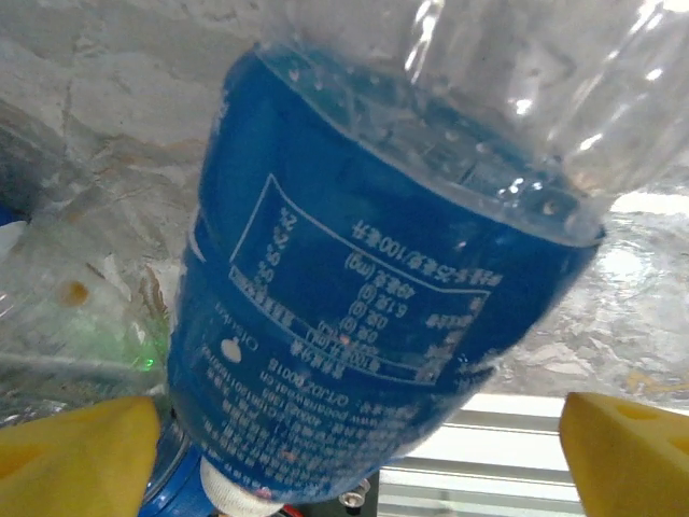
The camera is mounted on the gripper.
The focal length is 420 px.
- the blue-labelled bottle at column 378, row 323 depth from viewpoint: 0.053 meters
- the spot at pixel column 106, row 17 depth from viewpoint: 0.095 meters
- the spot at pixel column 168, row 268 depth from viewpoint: 0.130 meters
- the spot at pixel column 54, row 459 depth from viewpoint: 0.064 meters
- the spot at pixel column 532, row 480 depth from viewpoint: 0.163 meters
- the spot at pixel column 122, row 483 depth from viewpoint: 0.081 meters
